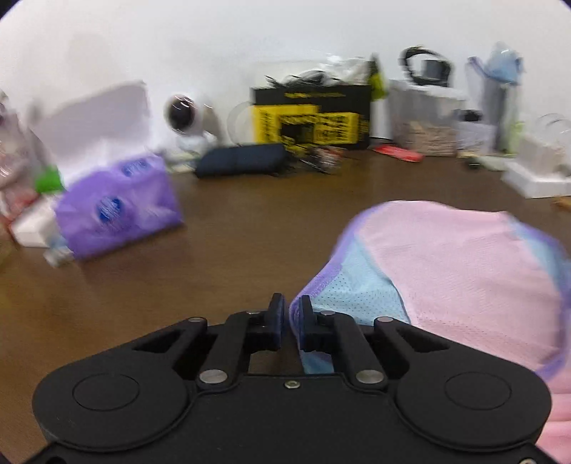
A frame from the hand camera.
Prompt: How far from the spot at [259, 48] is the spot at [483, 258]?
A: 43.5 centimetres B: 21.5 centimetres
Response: A

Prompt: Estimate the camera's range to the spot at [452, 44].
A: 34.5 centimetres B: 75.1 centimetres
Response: A

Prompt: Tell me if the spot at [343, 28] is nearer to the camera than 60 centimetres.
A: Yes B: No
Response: A

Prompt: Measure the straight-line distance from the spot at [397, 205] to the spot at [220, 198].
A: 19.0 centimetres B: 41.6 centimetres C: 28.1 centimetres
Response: A

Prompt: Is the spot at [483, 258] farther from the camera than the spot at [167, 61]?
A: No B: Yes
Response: A

